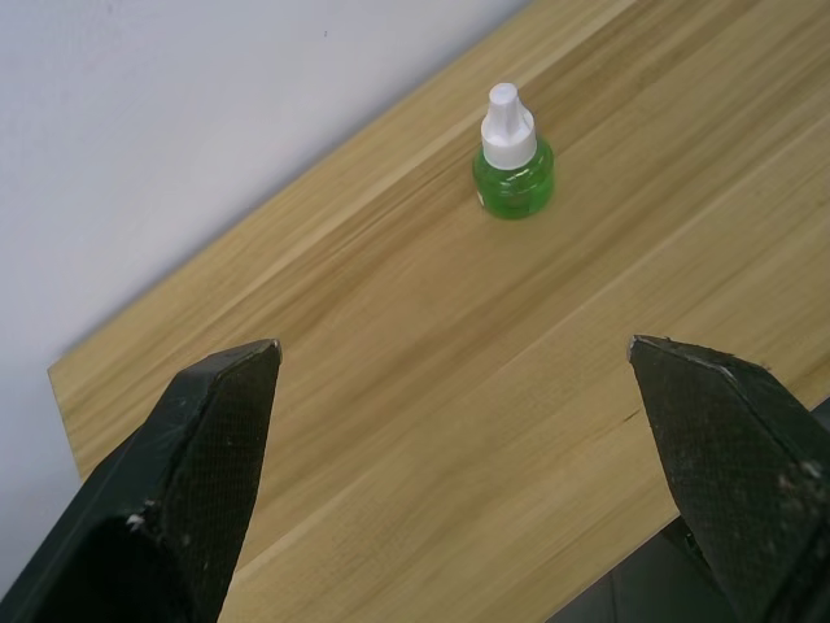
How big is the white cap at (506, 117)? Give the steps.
Real size ≈ 4.0 cm
Opposite edges: (503, 83), (512, 169)
Apparent size = √((512 − 503)² + (169 − 83)²) = 86 px
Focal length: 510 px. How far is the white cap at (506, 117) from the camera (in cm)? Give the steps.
Distance = focal length × real size ÷ apparent size = 510 × 4.0 ÷ 86 = 23.7 cm
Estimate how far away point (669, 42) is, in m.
0.310
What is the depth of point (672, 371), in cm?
8.7
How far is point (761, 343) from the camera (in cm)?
23.0
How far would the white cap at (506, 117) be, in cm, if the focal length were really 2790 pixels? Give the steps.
Distance = focal length × real size ÷ apparent size = 2790 × 4.0 ÷ 86 = 129.8 cm
